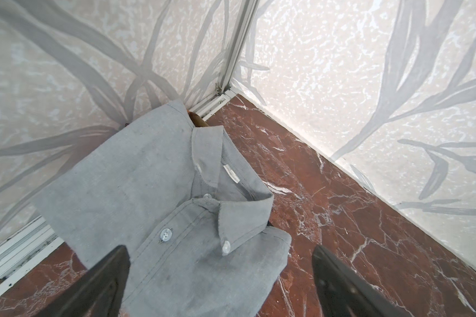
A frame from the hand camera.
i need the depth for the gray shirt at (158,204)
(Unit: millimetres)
~217 millimetres

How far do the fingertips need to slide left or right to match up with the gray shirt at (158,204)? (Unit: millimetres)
72 millimetres left

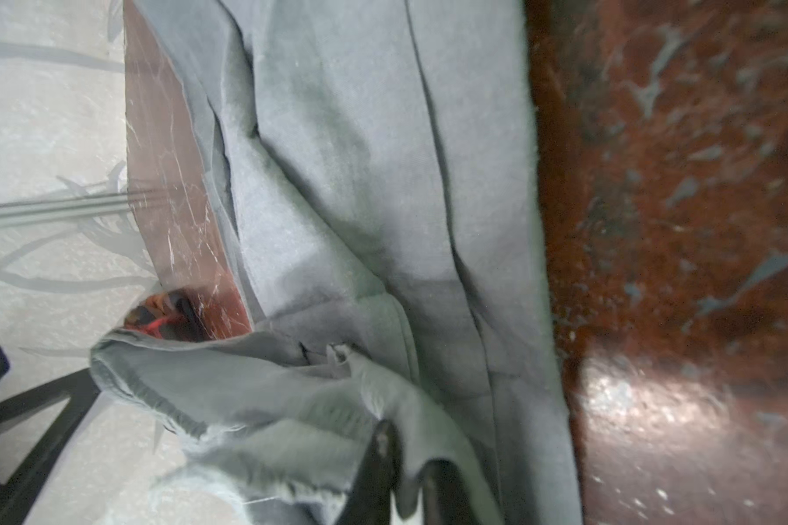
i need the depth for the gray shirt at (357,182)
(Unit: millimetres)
~117 millimetres

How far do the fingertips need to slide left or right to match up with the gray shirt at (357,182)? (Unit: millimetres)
16 millimetres left

